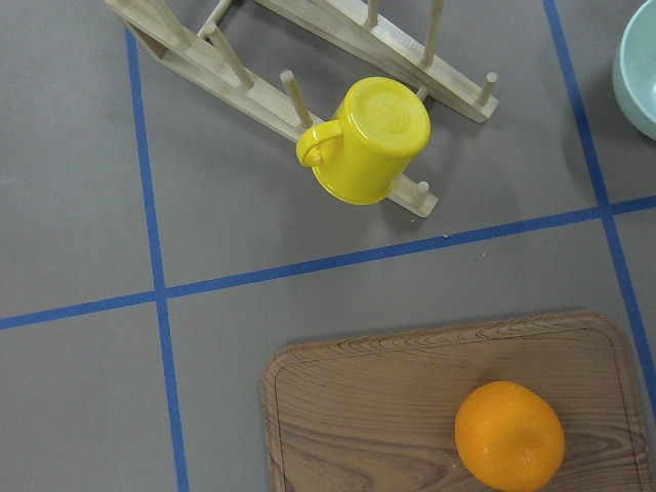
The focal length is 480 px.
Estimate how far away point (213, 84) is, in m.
0.45
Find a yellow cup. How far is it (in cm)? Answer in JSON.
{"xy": [369, 138], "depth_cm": 31.8}
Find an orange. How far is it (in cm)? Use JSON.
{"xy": [509, 436], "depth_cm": 32.7}
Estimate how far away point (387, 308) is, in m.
0.42
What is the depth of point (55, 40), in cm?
49.0
